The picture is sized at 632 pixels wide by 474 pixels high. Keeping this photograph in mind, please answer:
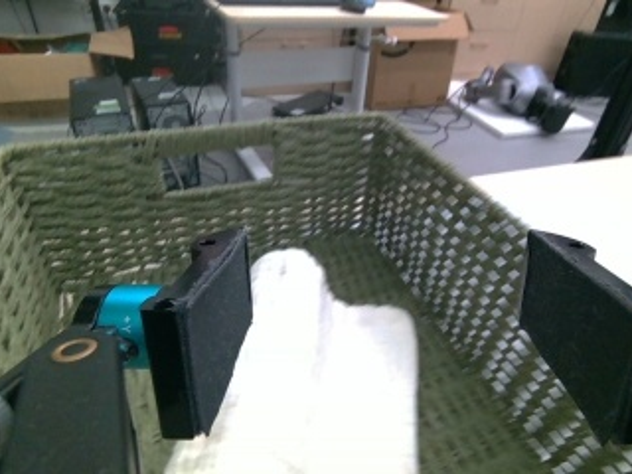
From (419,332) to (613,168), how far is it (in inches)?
18.08

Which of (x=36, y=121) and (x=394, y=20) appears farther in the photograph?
(x=36, y=121)

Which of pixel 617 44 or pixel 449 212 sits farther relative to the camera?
pixel 617 44

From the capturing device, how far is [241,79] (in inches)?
70.08

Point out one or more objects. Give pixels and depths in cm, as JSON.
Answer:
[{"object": "towel", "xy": [328, 378], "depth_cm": 26.7}, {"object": "basket", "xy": [125, 198], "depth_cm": 30.6}]

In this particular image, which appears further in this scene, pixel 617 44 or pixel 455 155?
pixel 617 44

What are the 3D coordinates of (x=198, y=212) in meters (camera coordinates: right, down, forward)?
(-0.089, -0.019, 0.332)

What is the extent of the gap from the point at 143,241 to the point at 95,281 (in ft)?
0.151

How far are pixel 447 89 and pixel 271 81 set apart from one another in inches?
48.56

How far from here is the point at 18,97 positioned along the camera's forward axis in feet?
6.886

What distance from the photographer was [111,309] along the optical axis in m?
0.082

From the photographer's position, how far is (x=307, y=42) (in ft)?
8.180

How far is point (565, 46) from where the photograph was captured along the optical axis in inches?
119.82

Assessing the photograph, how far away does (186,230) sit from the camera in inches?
13.27

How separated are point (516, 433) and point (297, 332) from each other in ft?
0.468

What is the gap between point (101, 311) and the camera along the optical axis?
82 millimetres

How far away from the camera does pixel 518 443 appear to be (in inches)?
9.43

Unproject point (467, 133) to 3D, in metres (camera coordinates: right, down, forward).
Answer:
(0.840, -0.576, 2.327)
